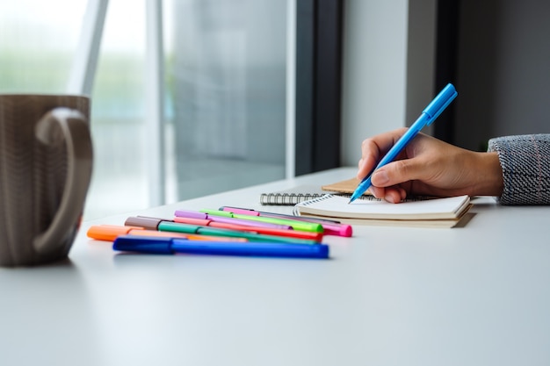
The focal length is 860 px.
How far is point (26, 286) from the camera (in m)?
0.524
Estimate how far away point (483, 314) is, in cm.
48.6
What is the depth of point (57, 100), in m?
0.532
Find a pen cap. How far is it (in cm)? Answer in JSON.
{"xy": [143, 244], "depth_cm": 58.9}
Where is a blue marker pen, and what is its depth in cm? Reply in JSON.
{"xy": [216, 247], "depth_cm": 58.6}
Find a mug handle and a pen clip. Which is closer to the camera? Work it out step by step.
Mug handle: pixel (73, 179), depth ≈ 51.3 cm
Pen clip: pixel (440, 103), depth ≈ 72.9 cm
Compare the depths: 51.3 < 72.9
Answer: mug handle
